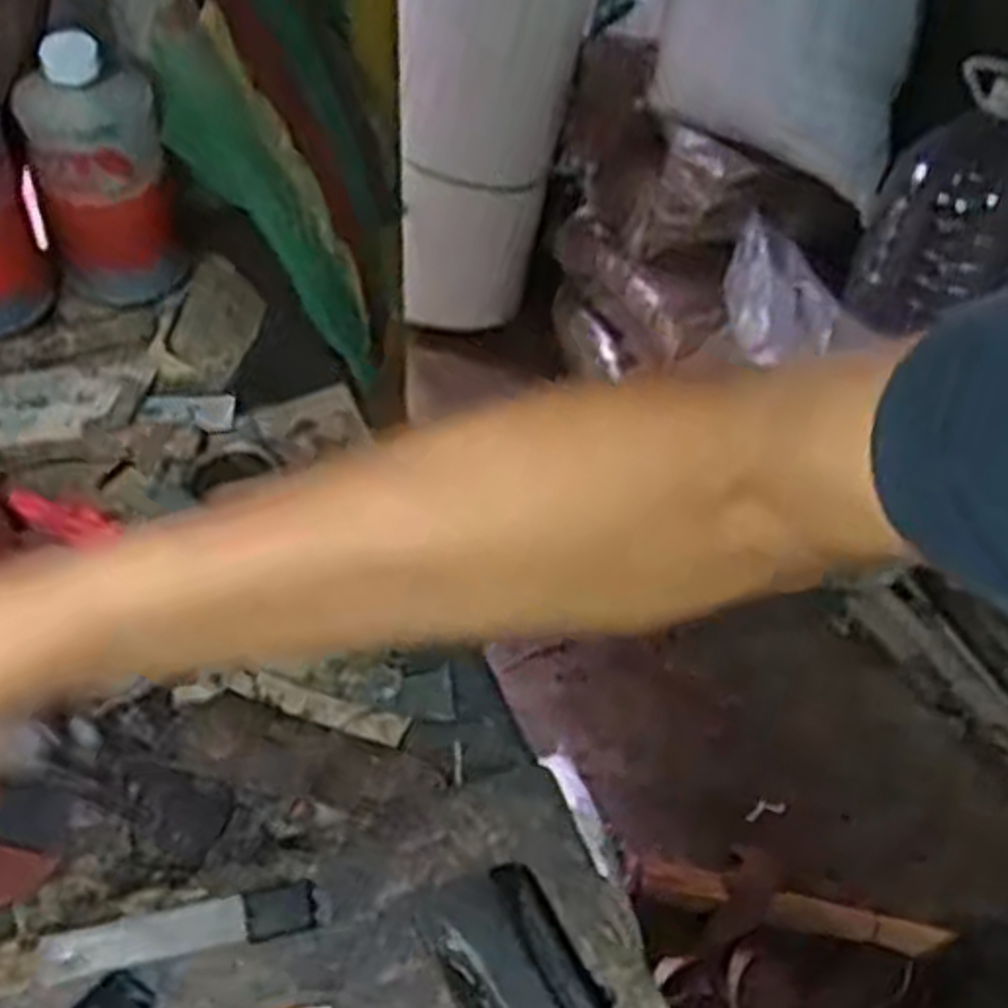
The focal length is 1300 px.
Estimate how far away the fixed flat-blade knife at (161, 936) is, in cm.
55.1
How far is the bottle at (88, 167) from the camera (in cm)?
76.2
